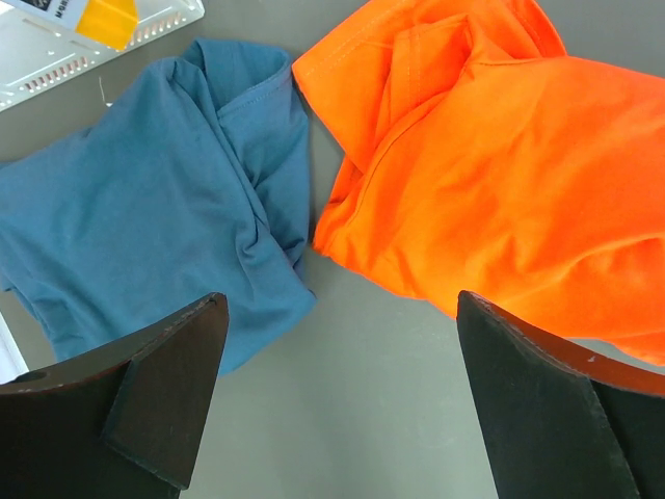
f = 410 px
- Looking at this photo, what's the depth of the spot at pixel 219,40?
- Approx. 28.2 cm
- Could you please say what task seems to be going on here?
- The gripper seems to be handling or folding pieces of fabric.
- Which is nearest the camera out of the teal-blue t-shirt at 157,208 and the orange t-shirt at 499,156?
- The orange t-shirt
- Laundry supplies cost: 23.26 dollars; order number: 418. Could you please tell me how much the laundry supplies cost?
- The laundry supplies cost 23.26 dollars.
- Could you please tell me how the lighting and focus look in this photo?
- Evenly lit and mostly sharp
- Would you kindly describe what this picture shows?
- Two dark gripper fingers are above a grey surface with a blue cloth on the left, a bright orange cloth on the right, and part of a whitish perforated object with a yellow label at the top left.
